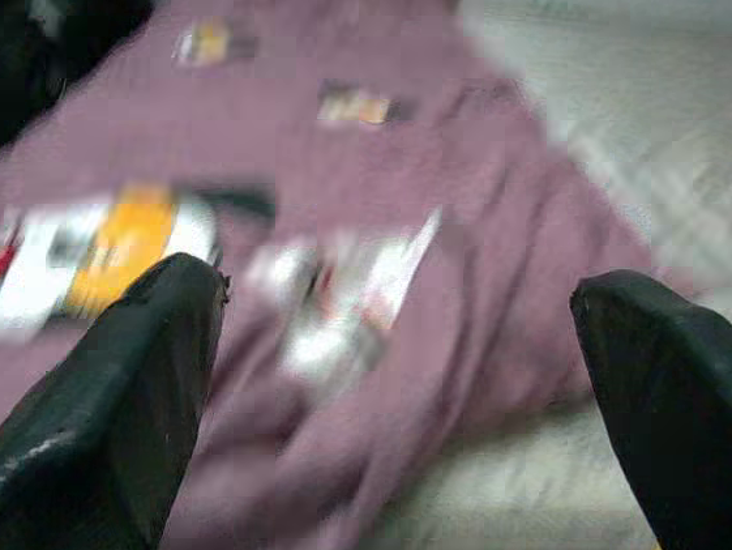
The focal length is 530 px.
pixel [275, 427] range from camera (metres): 0.25
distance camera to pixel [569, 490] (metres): 0.31
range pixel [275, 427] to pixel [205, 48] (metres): 0.75
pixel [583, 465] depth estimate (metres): 0.33
